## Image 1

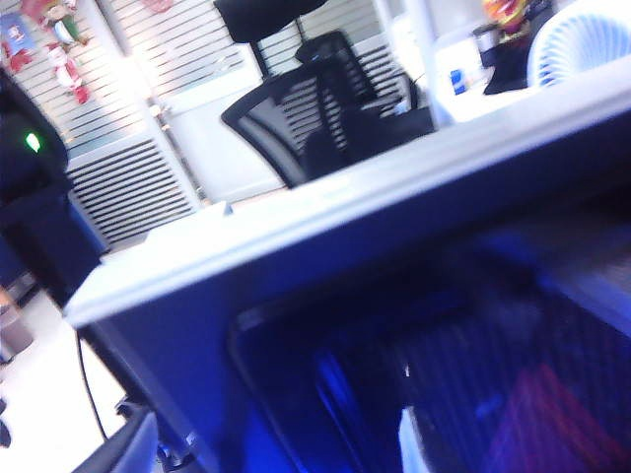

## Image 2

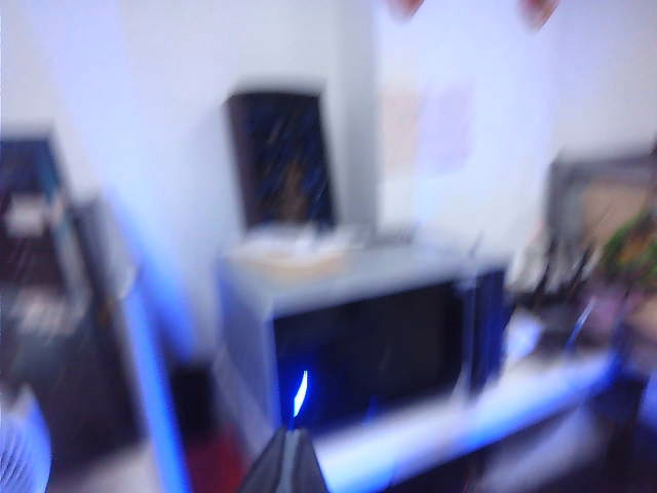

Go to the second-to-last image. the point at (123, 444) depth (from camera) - 80 mm
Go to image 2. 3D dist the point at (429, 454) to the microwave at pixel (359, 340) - 251 mm
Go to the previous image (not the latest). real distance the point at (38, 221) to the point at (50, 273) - 40 mm
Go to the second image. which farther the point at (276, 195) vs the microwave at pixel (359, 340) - The point at (276, 195)
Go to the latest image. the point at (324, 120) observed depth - 1129 mm
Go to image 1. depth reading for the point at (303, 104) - 1015 mm
